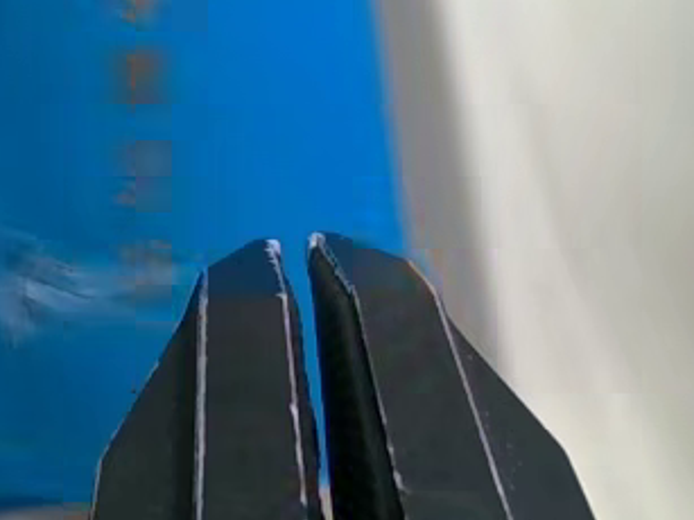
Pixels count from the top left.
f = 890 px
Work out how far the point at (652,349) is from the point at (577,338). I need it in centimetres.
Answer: ~1.2 cm.
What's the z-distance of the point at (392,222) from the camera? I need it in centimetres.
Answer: ~14.7 cm.
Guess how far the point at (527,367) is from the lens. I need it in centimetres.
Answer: ~16.4 cm.
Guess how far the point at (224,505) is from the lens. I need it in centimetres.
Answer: ~6.1 cm.
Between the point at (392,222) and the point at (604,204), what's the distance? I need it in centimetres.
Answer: ~4.4 cm.
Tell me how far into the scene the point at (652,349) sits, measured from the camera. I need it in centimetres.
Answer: ~16.2 cm.
